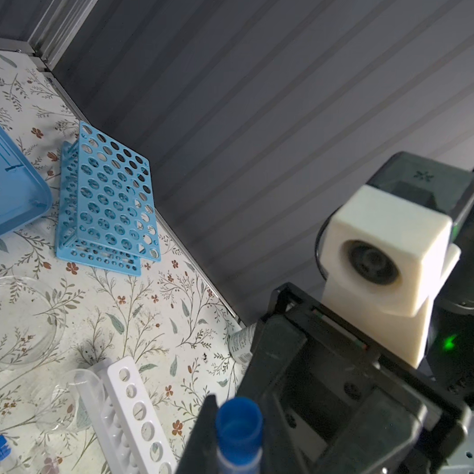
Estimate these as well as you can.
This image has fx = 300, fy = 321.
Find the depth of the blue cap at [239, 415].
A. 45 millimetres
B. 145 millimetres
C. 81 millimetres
C.

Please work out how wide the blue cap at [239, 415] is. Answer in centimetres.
1.2 centimetres

